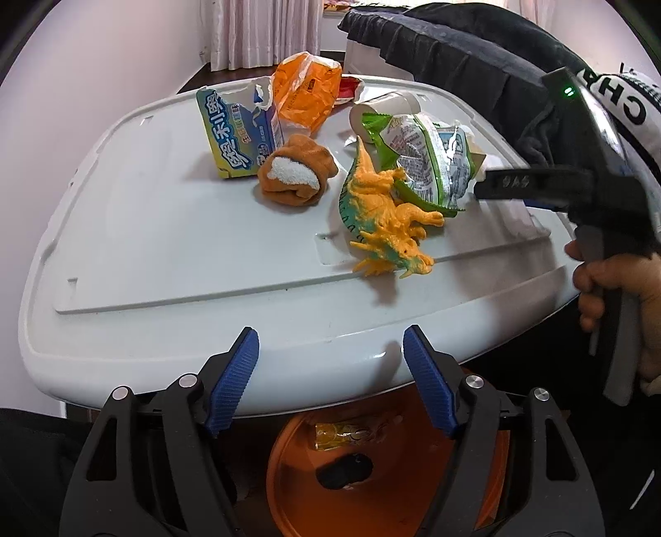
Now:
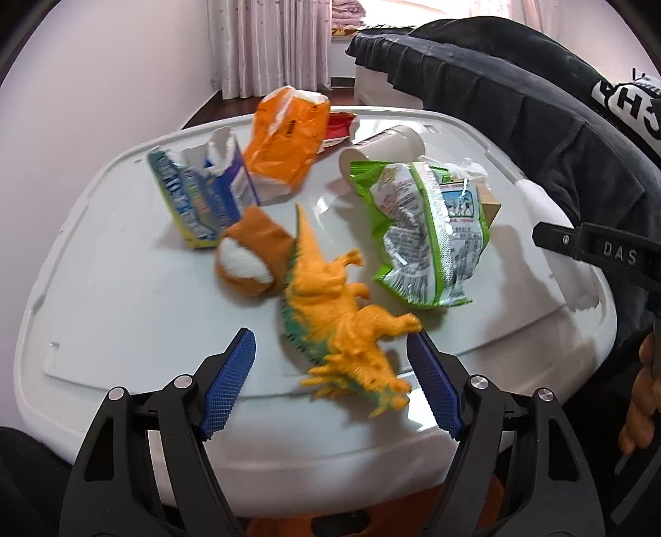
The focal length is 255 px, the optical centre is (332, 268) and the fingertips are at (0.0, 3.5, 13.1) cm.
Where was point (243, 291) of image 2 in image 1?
[292, 199]
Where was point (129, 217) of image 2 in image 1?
[151, 162]
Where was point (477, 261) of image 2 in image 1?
[466, 185]
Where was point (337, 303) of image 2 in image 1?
[384, 197]
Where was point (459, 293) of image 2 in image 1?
[454, 206]
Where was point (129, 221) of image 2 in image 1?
[151, 164]
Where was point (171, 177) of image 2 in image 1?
[217, 111]
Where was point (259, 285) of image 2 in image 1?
[311, 190]
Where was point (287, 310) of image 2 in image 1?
[344, 199]
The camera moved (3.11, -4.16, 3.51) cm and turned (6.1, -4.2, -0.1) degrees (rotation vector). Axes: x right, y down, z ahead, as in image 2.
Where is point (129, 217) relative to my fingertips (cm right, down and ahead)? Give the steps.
Same point in image 1: (151, 162)
Lens distortion: too large to triangulate
Depth by eye: about 20.2 cm
Right of the camera: about -21.4 cm
Down from the camera: about -5.3 cm
From the fingertips = (right, down, depth) - fingertips = (-21.4, -5.3, 20.2) - (0.0, 3.5, 13.1) = (-21.4, -8.8, 7.1) cm
Between the fingers? no
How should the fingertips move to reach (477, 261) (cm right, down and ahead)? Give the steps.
Same point in image 1: (466, 185)
Lens distortion: too large to triangulate
Depth by eye: about 13.2 cm
Right of the camera: about 8.5 cm
Down from the camera: about -0.4 cm
From the fingertips = (right, down, depth) - fingertips = (8.5, -0.4, 13.2) - (0.0, 3.5, 13.1) = (8.5, -3.9, 0.1) cm
Between the fingers? no
